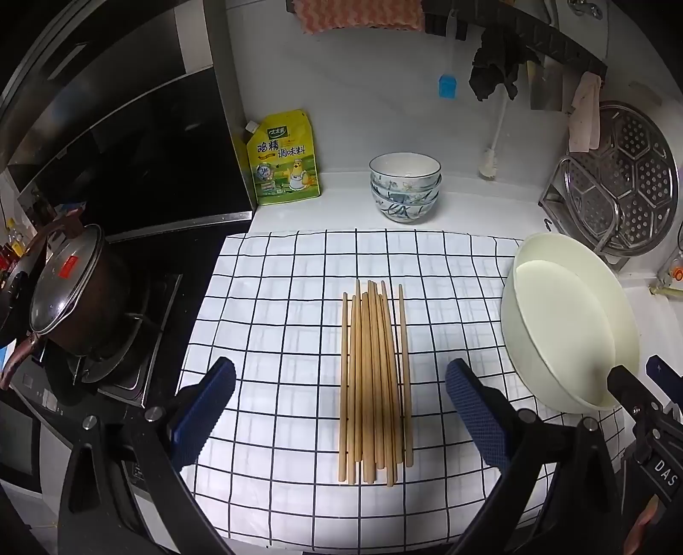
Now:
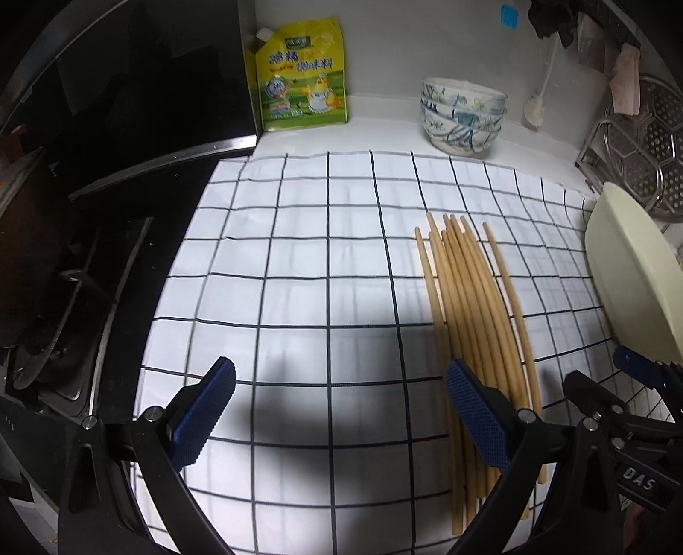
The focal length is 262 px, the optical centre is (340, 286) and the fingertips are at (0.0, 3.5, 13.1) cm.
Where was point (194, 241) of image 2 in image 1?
[211, 298]
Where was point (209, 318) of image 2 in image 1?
[220, 345]
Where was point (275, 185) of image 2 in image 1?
[261, 260]
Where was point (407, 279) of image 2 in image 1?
[331, 327]
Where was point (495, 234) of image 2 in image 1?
[407, 293]
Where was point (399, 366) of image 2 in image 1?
[317, 377]
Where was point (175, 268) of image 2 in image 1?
[200, 314]
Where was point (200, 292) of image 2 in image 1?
[215, 330]
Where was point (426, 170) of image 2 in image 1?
[364, 244]
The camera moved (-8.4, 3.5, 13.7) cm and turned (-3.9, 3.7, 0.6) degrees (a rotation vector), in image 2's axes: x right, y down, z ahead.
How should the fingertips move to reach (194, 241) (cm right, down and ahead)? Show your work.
In image 1: (211, 298)
Lens distortion: too large to triangulate
Depth by eye ~ 20.1 cm
Right of the camera ~ -12.9 cm
Down from the camera ~ -3.9 cm
From the fingertips = (right, down, depth) - fingertips = (-12.9, -3.9, 20.1) - (0.0, 3.5, 13.1) = (-12.9, -7.4, 7.0) cm
Between the fingers? no
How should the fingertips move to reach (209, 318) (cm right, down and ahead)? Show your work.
In image 1: (220, 345)
Lens distortion: too large to triangulate
Depth by eye ~ 16.7 cm
Right of the camera ~ -9.2 cm
Down from the camera ~ 2.2 cm
From the fingertips = (right, down, depth) - fingertips = (-9.2, 2.2, 16.7) - (0.0, 3.5, 13.1) = (-9.2, -1.3, 3.6) cm
Between the fingers? no
